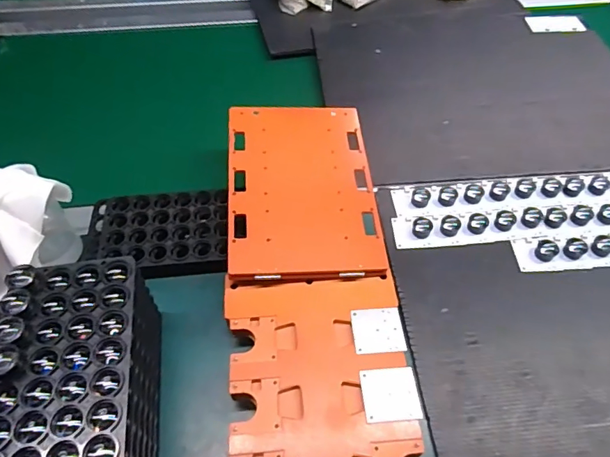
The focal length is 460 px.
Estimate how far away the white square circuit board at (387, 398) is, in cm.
40.3
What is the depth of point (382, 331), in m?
0.440
